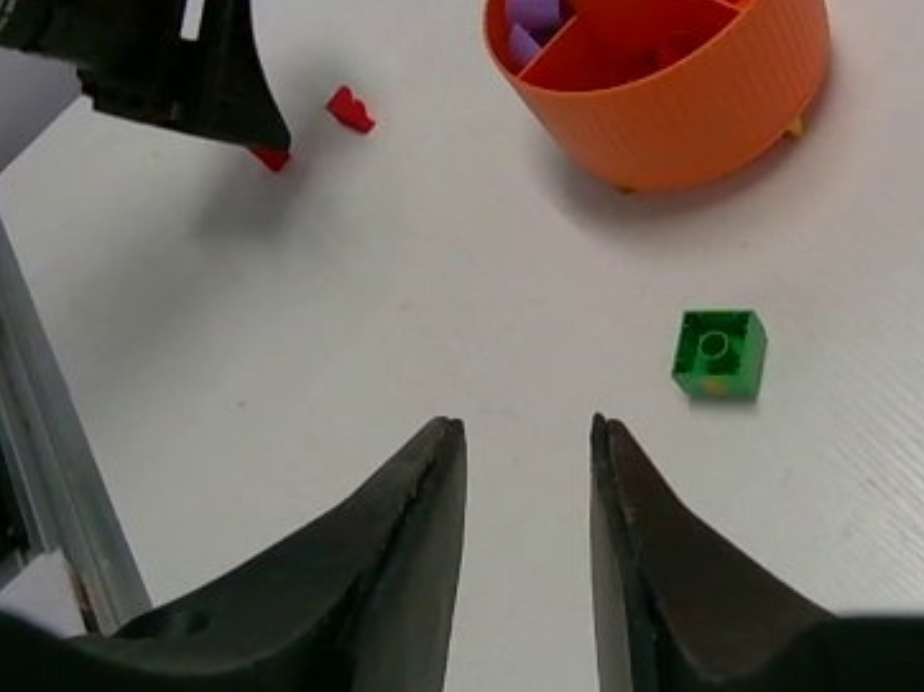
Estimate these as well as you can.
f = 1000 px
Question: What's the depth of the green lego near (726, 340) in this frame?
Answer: around 421 mm

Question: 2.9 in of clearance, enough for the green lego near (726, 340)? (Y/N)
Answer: Y

